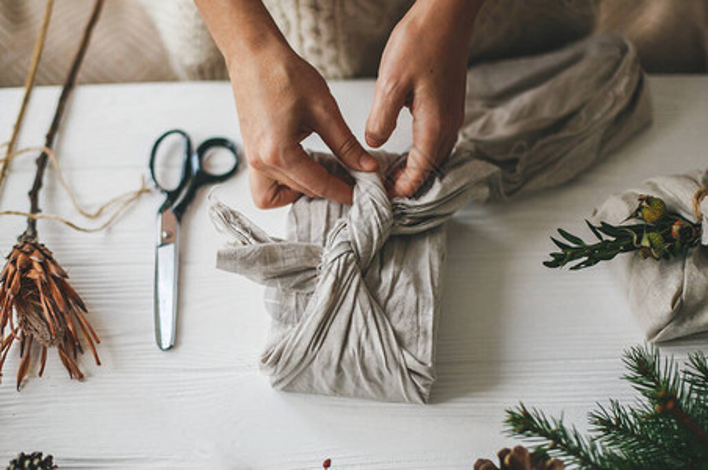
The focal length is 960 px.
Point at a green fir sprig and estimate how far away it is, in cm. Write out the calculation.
Pixel: (628, 238)
Opposite edges: (544, 262), (699, 224)
Apparent size = √((699 - 544)² + (262 - 224)²) = 160 px
True size ≈ 13.7 cm
Distance from the camera = focal length × true size / apparent size = 960 × 13.7 / 160 = 82.2 cm
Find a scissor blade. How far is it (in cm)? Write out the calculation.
Pixel: (166, 281)
Opposite edges: (165, 350), (168, 210)
Apparent size = √((168 - 165)² + (350 - 210)²) = 140 px
True size ≈ 12.9 cm
Distance from the camera = focal length × true size / apparent size = 960 × 12.9 / 140 = 88.5 cm
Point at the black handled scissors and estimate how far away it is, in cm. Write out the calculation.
Pixel: (173, 224)
Opposite edges: (157, 343), (205, 140)
Apparent size = √((205 - 157)² + (343 - 140)²) = 209 px
True size ≈ 19.7 cm
Distance from the camera = focal length × true size / apparent size = 960 × 19.7 / 209 = 90.5 cm
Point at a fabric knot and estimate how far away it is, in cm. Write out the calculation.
Pixel: (364, 221)
Opposite edges: (359, 268), (378, 176)
Apparent size = √((378 - 359)² + (268 - 176)²) = 94 px
True size ≈ 8.1 cm
Distance from the camera = focal length × true size / apparent size = 960 × 8.1 / 94 = 82.7 cm
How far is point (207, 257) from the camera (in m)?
0.902
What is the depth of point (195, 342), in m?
0.858
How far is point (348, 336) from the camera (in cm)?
80.2
